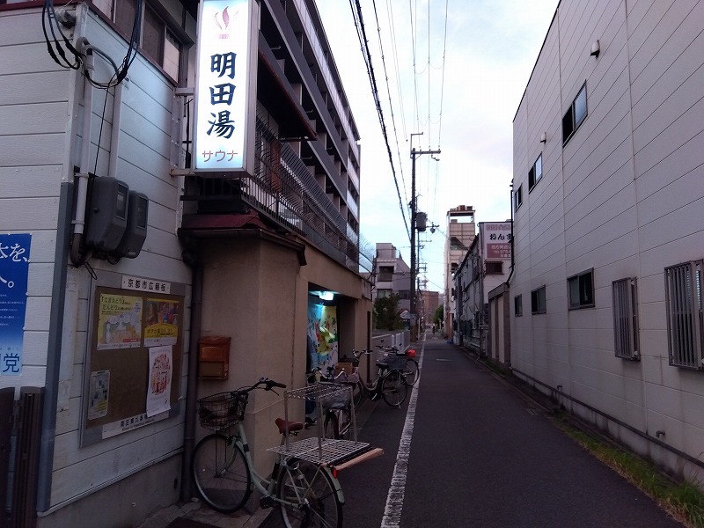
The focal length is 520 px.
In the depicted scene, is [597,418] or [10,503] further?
[597,418]

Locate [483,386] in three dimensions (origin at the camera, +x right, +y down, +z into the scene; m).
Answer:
(3.83, 3.57, 15.20)

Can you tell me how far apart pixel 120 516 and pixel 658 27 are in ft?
25.7

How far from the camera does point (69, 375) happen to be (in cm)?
368

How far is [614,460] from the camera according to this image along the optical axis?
6.70m

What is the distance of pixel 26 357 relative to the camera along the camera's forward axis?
366 cm

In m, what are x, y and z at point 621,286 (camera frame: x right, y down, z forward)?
(3.90, 0.32, 7.55)

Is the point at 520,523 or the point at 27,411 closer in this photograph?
the point at 27,411

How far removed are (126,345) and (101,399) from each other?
19.0 inches

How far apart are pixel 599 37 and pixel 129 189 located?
27.2ft

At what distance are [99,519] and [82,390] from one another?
1043mm

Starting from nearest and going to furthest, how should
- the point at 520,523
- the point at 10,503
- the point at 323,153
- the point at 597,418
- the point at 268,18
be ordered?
the point at 10,503, the point at 520,523, the point at 597,418, the point at 268,18, the point at 323,153

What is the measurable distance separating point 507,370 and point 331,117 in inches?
794

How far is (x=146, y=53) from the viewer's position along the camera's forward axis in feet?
16.2

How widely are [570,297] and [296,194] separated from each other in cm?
630

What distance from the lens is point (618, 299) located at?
7.68m

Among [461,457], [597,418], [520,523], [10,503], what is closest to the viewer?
[10,503]

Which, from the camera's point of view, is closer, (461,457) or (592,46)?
(461,457)

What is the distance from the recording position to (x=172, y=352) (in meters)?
5.06

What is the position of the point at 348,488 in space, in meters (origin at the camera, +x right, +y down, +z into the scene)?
(-0.03, 2.54, 5.91)

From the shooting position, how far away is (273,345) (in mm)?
5703

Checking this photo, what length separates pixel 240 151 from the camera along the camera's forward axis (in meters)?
4.95

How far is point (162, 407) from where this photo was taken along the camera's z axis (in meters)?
4.88
